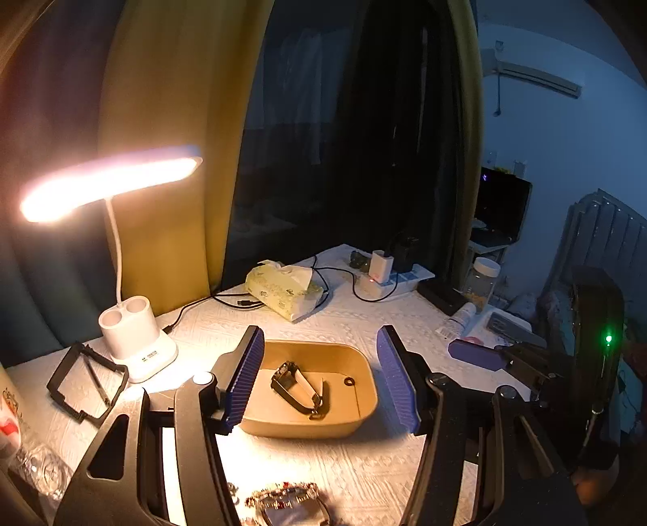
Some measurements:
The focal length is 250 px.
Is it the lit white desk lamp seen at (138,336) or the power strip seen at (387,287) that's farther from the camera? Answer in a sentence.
Of the lit white desk lamp seen at (138,336) and the power strip seen at (387,287), the one with the larger depth is the power strip.
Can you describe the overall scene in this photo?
Black gripper arms with purplish pads reach over a table with a white textured cover, where a tan tray holds a dark-strapped watch and a small dark ring-like item. A lit lamp, a soft yellowish pack, cables and other small items sit around the tray. Behind the table are yellow and dark curtains, and a dim room with a wall-mounted air conditioner is visible to the right.
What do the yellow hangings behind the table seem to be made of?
They seem to be made of fabric.
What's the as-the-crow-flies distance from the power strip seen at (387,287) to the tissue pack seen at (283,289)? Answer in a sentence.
Going straight from the power strip seen at (387,287) to the tissue pack seen at (283,289) covers 8.8 inches.
